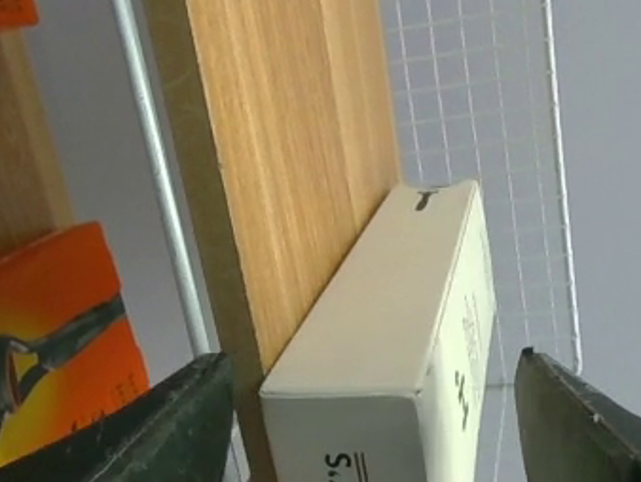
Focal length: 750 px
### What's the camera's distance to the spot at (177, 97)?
5.5 inches

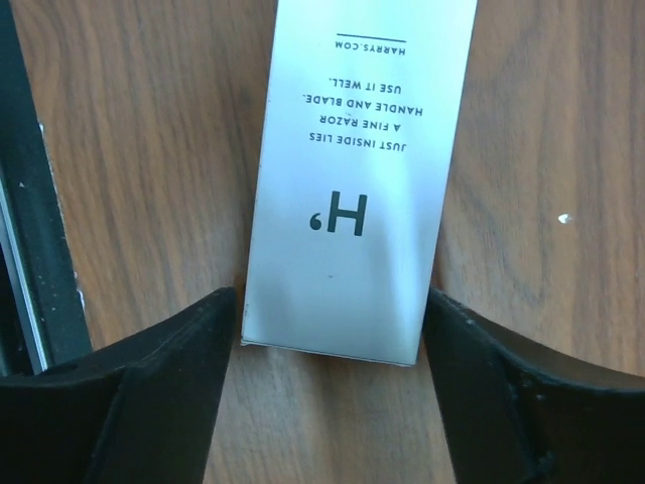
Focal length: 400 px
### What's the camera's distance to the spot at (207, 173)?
6.0 inches

